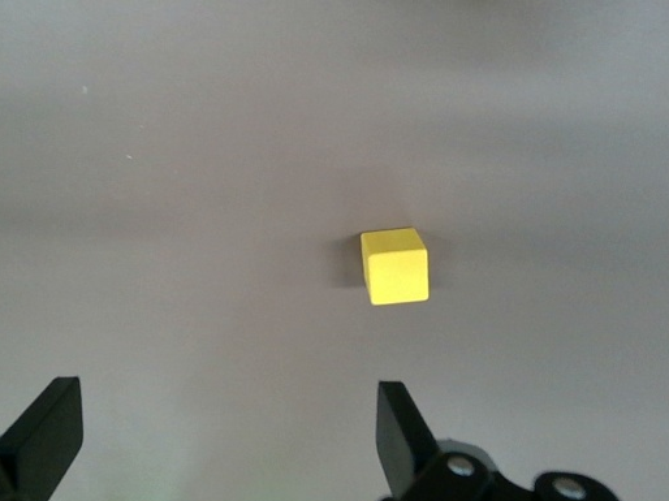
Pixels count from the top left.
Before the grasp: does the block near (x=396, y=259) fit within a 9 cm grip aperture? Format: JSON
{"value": true}
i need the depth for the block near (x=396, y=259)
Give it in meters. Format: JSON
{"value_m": 0.423}
